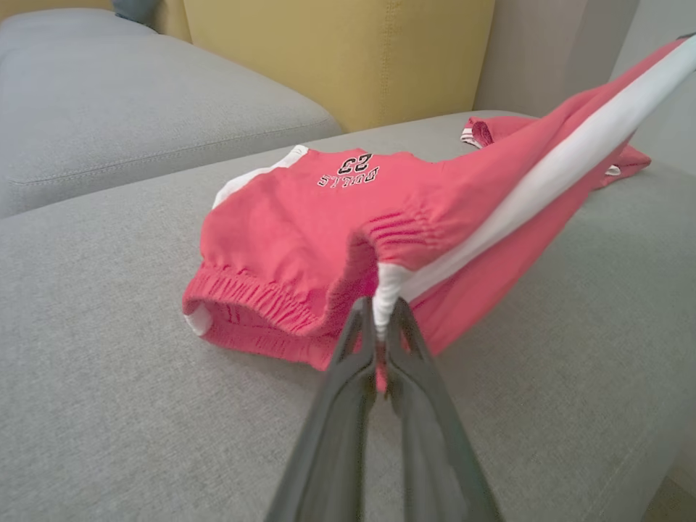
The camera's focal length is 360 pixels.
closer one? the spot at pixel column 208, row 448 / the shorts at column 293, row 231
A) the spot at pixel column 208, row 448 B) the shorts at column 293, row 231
A) the spot at pixel column 208, row 448
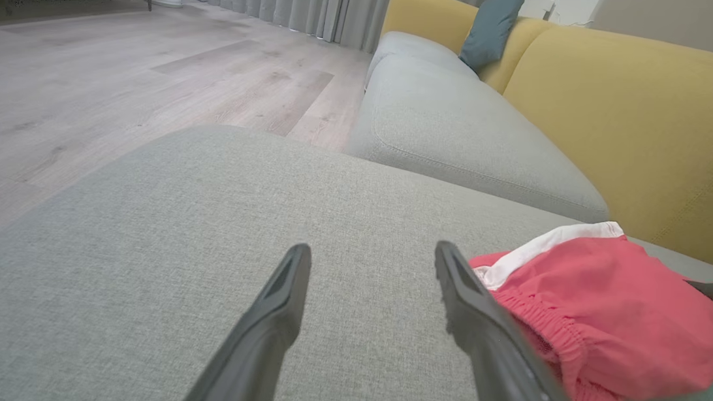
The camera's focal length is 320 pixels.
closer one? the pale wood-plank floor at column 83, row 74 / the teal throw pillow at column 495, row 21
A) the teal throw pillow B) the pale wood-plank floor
B) the pale wood-plank floor
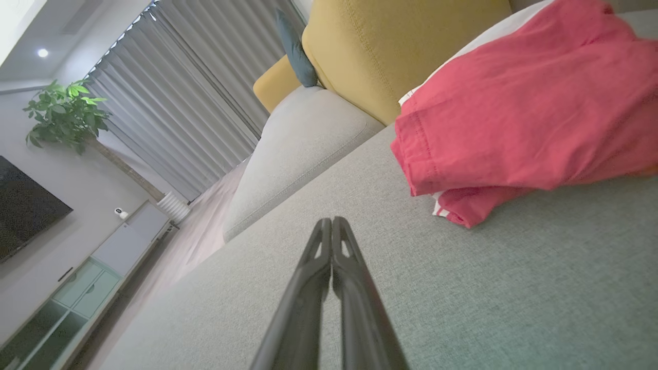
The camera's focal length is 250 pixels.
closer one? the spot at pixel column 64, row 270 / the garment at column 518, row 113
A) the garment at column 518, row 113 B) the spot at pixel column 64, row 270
A) the garment at column 518, row 113
